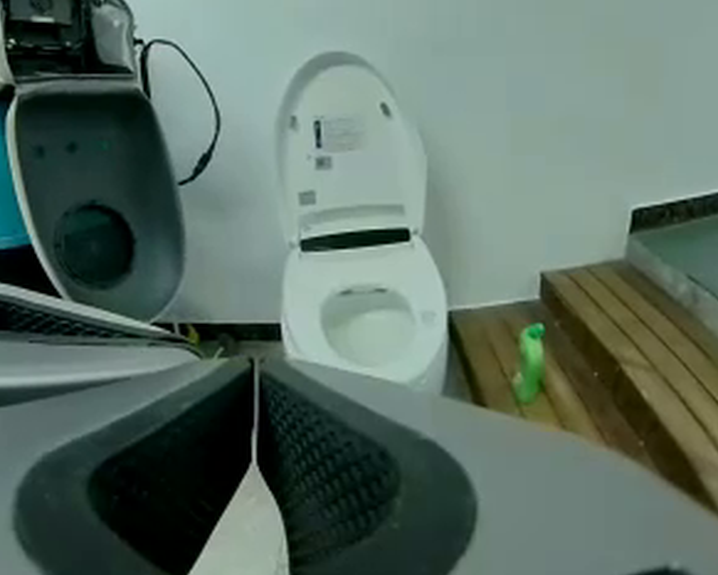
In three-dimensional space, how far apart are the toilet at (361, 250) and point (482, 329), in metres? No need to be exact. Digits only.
0.5
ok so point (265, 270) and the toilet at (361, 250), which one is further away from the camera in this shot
point (265, 270)
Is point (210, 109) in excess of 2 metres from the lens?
no
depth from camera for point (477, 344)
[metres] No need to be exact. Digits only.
1.2
